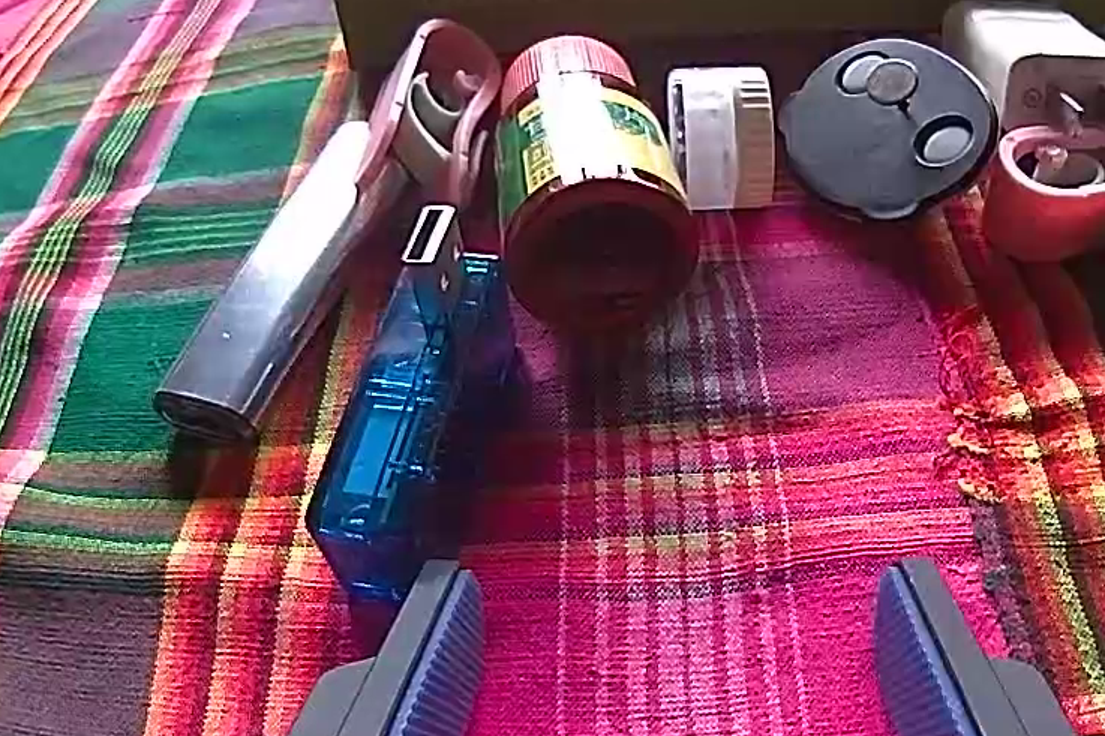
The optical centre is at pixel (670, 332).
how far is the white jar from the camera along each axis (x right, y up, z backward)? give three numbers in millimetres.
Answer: [8, 38, -164]
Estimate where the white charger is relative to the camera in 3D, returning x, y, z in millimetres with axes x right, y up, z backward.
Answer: [76, 57, -175]
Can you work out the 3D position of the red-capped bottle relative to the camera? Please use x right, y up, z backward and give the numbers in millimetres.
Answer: [-12, 25, -139]
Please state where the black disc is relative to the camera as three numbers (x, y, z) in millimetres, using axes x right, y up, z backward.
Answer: [41, 42, -175]
